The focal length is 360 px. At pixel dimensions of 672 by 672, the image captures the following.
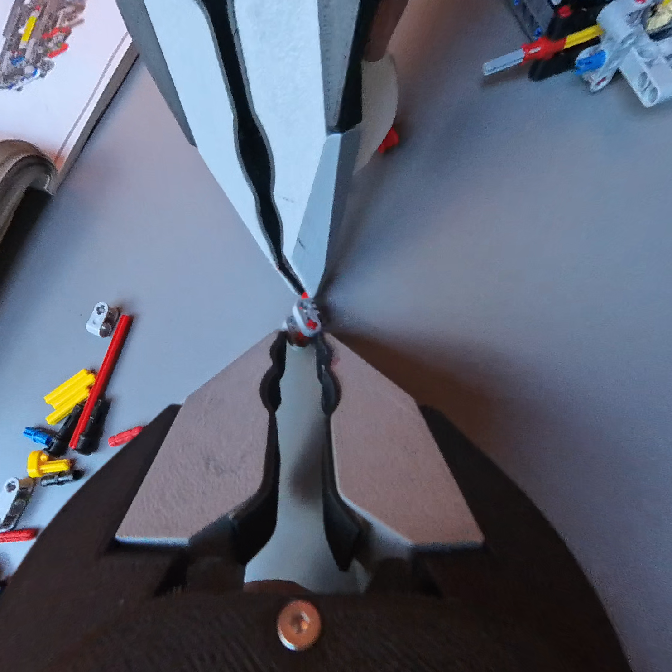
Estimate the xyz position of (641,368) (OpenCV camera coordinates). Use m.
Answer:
(0.108, 0.014, 0.142)

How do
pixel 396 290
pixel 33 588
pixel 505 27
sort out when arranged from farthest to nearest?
pixel 505 27 → pixel 396 290 → pixel 33 588

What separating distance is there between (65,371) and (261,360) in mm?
117

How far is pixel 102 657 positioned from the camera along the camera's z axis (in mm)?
40

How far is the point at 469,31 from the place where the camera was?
20.1 cm

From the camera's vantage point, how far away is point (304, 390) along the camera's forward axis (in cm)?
14.9

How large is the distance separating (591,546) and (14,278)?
27.8 cm

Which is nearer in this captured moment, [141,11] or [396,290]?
[141,11]

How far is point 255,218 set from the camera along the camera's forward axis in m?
0.135

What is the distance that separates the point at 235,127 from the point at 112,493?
110 millimetres

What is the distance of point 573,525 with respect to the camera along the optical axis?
4.99 inches

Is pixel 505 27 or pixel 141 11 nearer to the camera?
pixel 141 11

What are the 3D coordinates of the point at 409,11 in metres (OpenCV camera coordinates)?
(0.034, -0.163, 0.210)

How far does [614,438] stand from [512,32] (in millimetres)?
190

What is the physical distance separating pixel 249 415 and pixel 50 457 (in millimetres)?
125

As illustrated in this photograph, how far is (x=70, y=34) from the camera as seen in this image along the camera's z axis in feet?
0.739

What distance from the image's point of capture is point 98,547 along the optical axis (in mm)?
55

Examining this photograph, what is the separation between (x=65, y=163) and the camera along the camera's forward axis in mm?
196

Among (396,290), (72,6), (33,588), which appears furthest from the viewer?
(72,6)

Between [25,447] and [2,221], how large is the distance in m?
0.112

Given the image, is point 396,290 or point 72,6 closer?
point 396,290

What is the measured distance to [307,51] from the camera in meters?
0.096

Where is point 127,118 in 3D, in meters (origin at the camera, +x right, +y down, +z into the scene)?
(-0.119, -0.120, 0.207)
